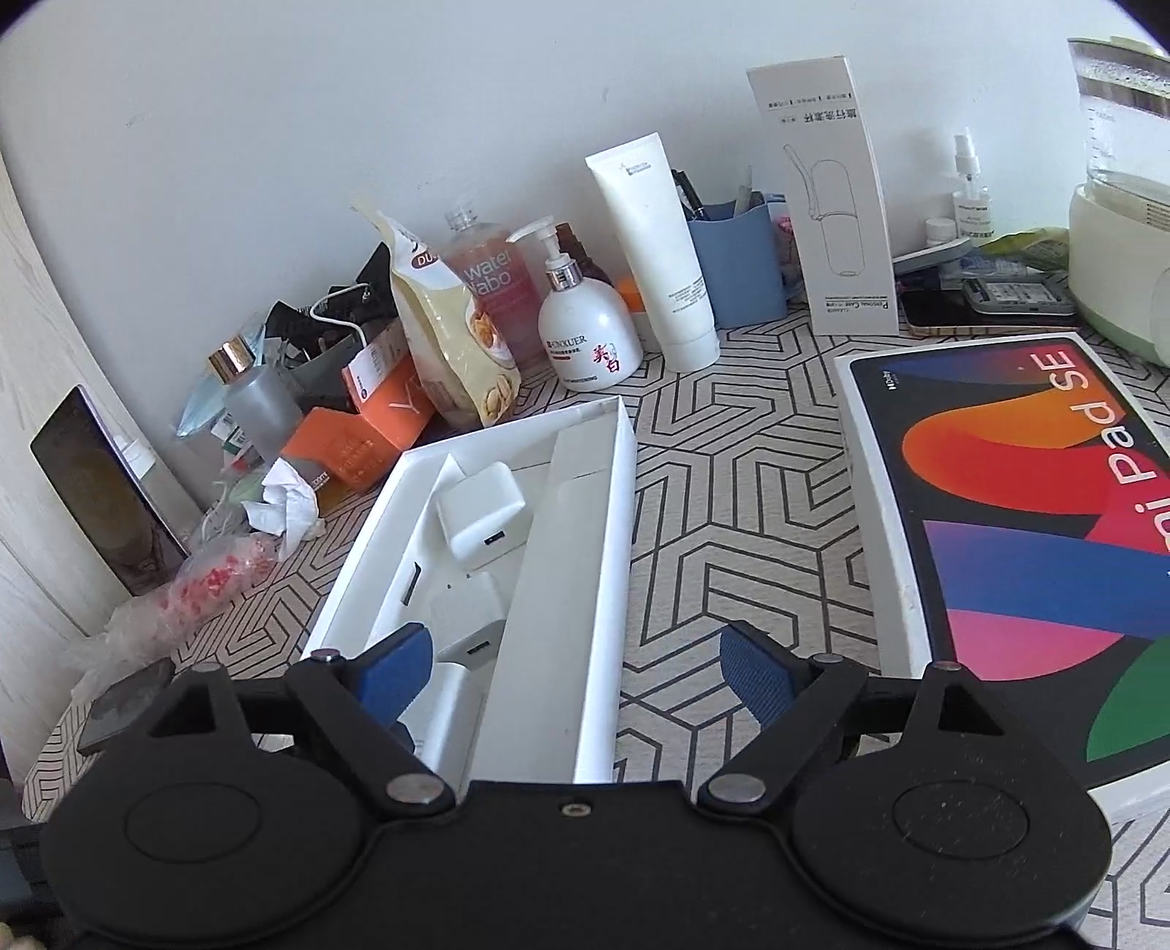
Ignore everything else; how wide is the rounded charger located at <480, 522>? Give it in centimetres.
5.2 centimetres

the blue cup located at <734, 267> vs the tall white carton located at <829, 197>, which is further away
the blue cup

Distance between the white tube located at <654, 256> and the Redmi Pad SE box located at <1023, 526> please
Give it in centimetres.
29.6 centimetres

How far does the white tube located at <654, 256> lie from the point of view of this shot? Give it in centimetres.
35.7 centimetres

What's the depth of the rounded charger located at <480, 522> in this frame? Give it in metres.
0.314 metres

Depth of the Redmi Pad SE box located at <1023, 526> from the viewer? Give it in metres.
0.161 metres

